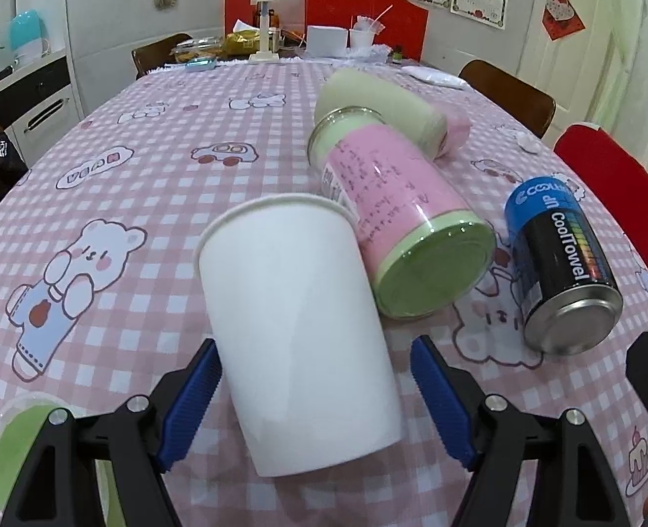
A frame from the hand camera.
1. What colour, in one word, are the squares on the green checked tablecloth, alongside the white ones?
Pink
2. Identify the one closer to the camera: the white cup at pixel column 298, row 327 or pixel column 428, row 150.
white cup at pixel column 298, row 327
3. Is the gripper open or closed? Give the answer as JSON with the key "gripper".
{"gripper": "open"}
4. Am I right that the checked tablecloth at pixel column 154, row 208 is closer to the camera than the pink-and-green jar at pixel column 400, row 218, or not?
no
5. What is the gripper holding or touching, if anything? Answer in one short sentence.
The gripper isn't clearly holding anything, though a white paper cup is just in front of its fingers.
